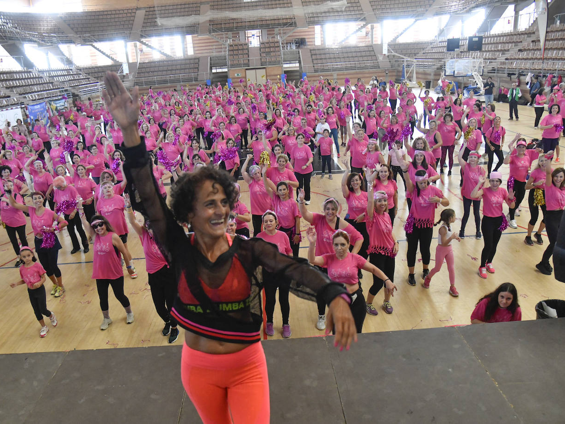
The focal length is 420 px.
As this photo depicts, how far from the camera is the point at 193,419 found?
8.66ft

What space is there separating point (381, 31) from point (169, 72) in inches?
673

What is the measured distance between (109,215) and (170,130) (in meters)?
5.12

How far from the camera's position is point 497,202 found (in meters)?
5.62

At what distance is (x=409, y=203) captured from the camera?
706cm

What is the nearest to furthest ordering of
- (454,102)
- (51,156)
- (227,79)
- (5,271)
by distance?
(5,271) < (51,156) < (454,102) < (227,79)

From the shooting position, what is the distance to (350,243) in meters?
4.76

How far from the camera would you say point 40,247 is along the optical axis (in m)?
5.59

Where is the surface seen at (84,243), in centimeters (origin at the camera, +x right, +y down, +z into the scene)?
(-351, 56, 747)

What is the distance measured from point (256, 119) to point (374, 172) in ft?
23.3

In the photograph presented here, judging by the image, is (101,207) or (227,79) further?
(227,79)

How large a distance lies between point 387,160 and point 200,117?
20.9 feet

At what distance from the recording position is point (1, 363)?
10.4ft

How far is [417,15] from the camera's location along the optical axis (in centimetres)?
3229

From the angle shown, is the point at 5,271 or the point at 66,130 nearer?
the point at 5,271

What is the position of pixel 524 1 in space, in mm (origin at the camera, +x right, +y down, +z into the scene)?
(14946, -12965, 25961)

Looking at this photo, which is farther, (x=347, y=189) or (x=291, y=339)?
(x=347, y=189)

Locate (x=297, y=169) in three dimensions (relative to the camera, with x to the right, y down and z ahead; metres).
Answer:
(0.29, -0.83, 8.16)

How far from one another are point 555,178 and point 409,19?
31.6 metres

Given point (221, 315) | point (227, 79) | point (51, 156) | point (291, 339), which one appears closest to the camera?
point (221, 315)

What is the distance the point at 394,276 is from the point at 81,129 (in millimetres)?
11972

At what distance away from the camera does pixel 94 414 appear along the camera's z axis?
2679 millimetres

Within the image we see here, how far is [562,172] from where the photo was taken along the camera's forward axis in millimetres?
5561
